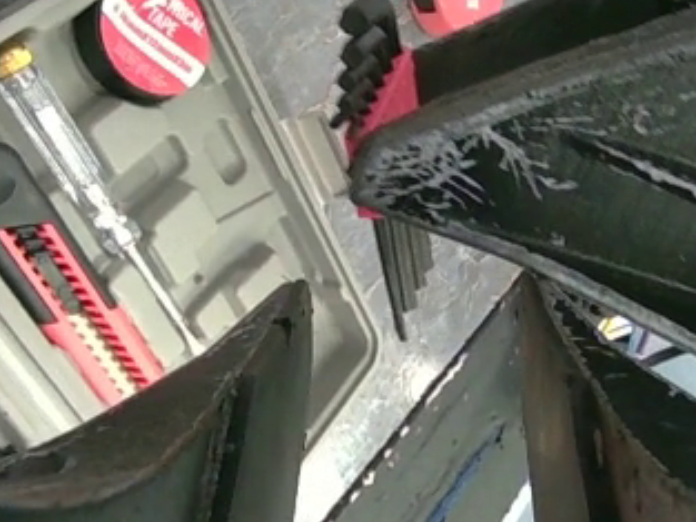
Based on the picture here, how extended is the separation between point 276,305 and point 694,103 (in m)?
0.07

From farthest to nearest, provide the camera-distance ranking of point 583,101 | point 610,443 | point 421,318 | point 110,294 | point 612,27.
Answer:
point 421,318, point 110,294, point 612,27, point 583,101, point 610,443

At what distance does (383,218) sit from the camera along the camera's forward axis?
0.508 feet

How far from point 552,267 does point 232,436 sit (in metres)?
0.07

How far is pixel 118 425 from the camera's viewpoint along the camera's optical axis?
0.295 ft

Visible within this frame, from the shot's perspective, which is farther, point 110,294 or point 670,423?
point 110,294

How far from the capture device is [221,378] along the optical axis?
0.334ft

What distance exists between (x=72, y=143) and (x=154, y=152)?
3.5 cm

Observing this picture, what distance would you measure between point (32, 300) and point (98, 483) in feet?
0.69

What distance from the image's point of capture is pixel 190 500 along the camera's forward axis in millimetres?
71

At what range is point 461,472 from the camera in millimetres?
485

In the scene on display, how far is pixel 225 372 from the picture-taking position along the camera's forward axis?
10.4cm

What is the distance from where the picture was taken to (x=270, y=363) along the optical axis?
0.353ft

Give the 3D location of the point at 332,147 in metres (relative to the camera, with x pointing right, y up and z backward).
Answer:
(-0.006, 0.043, -0.329)

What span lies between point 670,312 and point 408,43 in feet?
0.99

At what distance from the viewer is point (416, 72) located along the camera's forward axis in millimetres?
168

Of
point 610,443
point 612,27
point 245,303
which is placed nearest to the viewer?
point 610,443

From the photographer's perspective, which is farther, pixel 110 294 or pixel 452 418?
pixel 452 418

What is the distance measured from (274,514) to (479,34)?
0.10 meters

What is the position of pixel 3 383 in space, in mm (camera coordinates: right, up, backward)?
(-96, -34, -257)

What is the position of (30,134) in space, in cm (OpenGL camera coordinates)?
(-9.4, 3.8, -26.5)

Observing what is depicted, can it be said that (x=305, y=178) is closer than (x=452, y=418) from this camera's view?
Yes

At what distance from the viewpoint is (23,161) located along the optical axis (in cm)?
25.8
